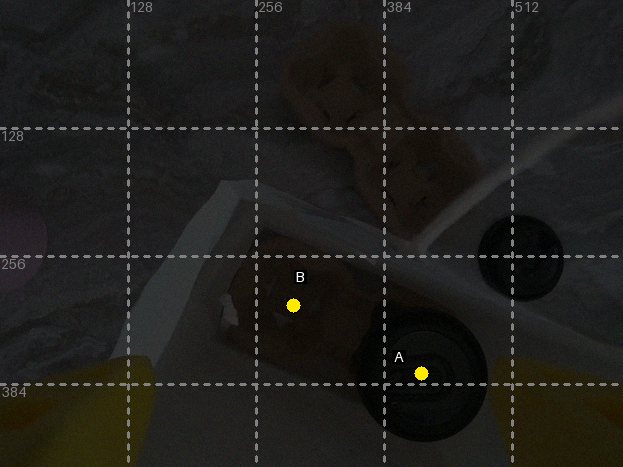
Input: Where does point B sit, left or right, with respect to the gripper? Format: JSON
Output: {"estimate": "left"}
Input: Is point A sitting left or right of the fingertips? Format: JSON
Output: {"estimate": "right"}
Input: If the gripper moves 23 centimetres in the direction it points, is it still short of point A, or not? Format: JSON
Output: {"estimate": false}
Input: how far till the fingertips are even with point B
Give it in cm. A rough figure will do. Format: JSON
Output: {"estimate_cm": 24}
